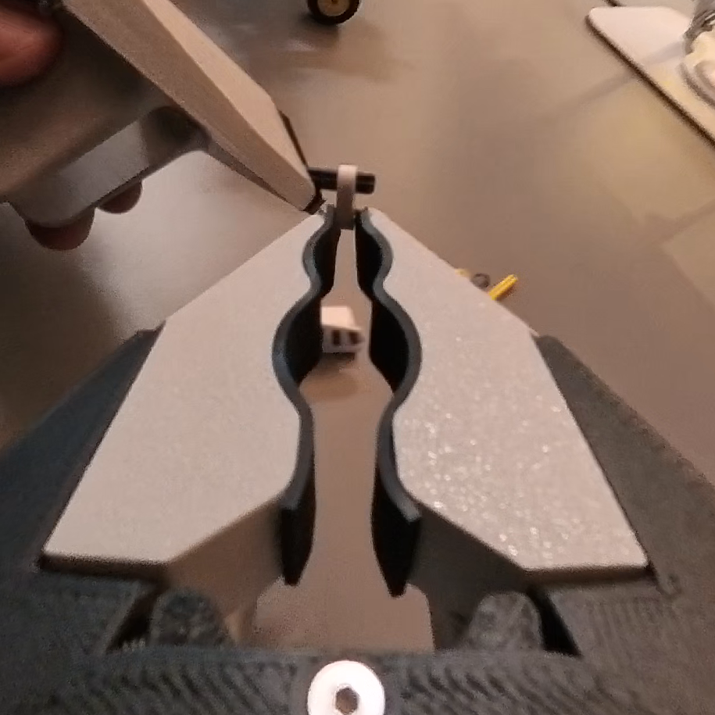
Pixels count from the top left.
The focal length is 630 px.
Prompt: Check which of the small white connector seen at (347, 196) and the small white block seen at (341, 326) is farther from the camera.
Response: small white block

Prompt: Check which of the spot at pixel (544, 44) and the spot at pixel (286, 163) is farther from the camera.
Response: spot at pixel (544, 44)

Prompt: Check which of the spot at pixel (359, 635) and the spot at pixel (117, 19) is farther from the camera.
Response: spot at pixel (359, 635)

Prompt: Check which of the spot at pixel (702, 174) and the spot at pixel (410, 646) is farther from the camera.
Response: spot at pixel (702, 174)

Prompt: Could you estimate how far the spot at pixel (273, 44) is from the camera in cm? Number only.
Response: 31.2

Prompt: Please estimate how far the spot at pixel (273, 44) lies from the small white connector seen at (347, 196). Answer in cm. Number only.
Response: 22.3

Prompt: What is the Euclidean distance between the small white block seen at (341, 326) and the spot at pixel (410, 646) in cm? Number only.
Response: 9.6

